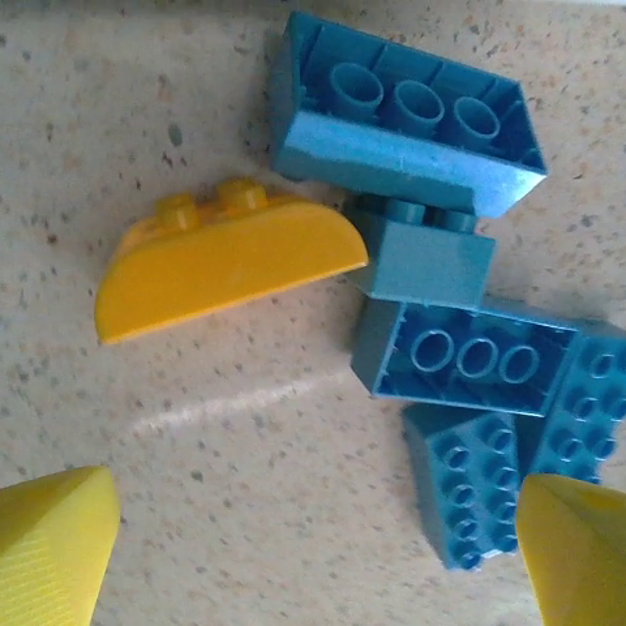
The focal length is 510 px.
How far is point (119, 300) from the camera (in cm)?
10.8
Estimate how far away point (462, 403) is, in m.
0.153
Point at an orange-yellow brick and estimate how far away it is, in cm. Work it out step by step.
Pixel: (224, 261)
Endpoints: (102, 282), (336, 210)
Apparent span = √((336 - 102)² + (282 - 210)²) = 245 px
True span ≈ 5.3 cm
Depth = focal length × true span / apparent span = 510 × 5.3 / 245 = 11.0 cm
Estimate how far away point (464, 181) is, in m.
0.120
